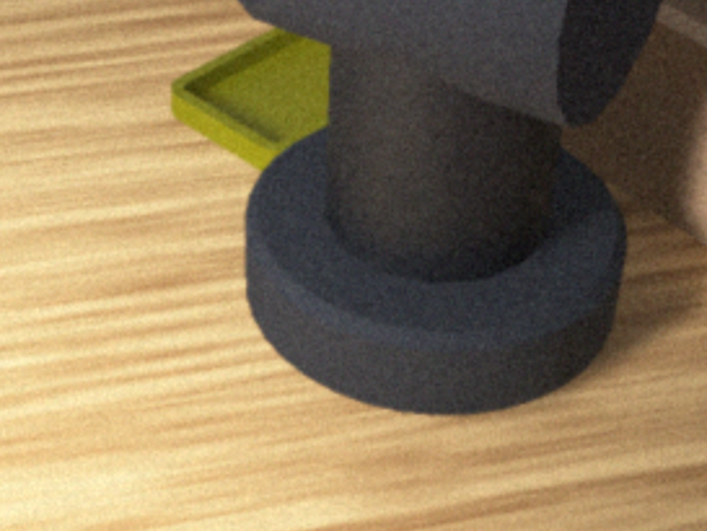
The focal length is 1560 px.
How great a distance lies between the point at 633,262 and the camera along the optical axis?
55.1 cm

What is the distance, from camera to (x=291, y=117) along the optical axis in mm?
605

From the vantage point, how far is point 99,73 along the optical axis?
0.629 m

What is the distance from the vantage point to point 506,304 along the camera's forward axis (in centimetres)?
47.9

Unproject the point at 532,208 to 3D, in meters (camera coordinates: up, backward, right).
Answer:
(0.018, -0.481, 0.055)

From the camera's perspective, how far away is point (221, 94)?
61.6cm

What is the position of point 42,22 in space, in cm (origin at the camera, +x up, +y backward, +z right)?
(10.4, -65.8, -13.3)

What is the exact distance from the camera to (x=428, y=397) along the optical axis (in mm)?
481

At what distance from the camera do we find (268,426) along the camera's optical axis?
0.485 m

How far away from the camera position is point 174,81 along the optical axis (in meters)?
0.607

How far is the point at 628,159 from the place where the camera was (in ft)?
1.879
